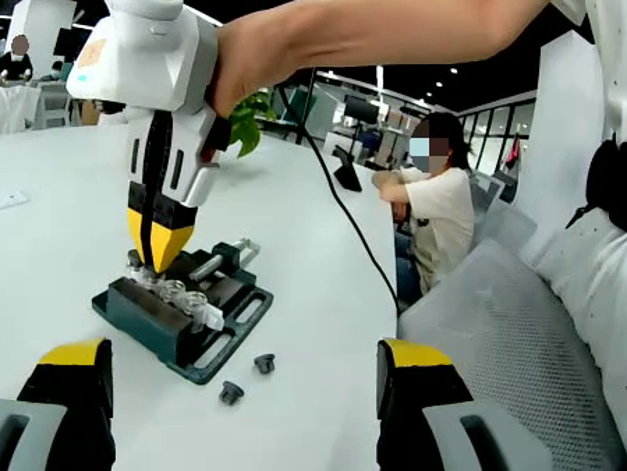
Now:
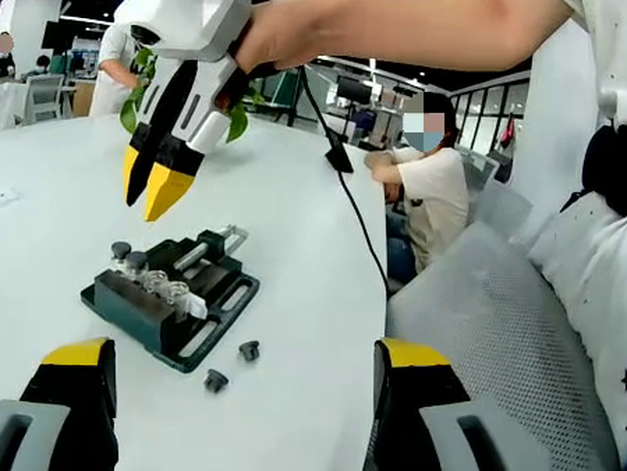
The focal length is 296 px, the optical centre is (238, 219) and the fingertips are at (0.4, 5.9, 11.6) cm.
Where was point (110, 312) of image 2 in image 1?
[123, 321]
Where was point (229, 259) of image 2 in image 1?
[243, 273]
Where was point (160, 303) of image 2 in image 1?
[177, 313]
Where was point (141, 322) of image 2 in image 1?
[156, 332]
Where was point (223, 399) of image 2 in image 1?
[237, 410]
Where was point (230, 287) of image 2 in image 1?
[244, 300]
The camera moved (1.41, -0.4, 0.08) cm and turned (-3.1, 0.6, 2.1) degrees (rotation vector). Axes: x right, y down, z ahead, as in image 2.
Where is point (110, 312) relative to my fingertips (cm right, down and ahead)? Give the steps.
Match in image 1: (123, 321)
Lens distortion: too large to triangulate
Estimated depth ≈ 23.5 cm
Right of the camera ≈ -11.4 cm
Down from the camera ≈ 8.3 cm
From the fingertips = (right, down, depth) − fingertips = (-11.4, 8.3, 23.5) − (0.4, 5.9, 11.6) = (-11.8, 2.4, 11.9) cm
Between the fingers? no
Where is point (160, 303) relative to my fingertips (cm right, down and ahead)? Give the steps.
Match in image 1: (177, 313)
Lens distortion: small
With the camera's turn undone = (177, 313) rotated by (3.1, -0.6, -2.1) degrees = (178, 298)
Shift in x = 178 − 160 = 18 px
Pixels from centre = 178 − 238 = -60 px
Depth = (focal length × move right − pixels from centre × move ahead) ÷ shift = (296 × 1.41 − (-60) × 0.08) ÷ 18 = (417.36 − (-4.8)) ÷ 18 = 422.16 ÷ 18 = 23.5 cm
Right of the camera ≈ -6.5 cm
Down from the camera ≈ 7.0 cm
From the fingertips = (right, down, depth) − fingertips = (-6.5, 7.0, 23.5) − (0.4, 5.9, 11.6) = (-6.9, 1.1, 11.9) cm
Between the fingers? no
